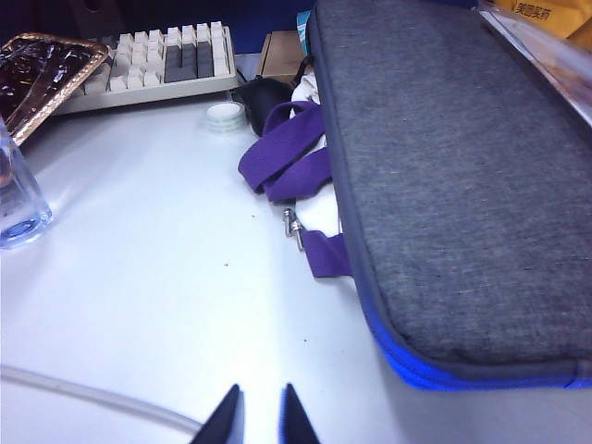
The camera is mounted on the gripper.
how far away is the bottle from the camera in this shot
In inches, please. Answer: 12.6 inches
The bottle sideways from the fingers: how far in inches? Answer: left 8.0 inches
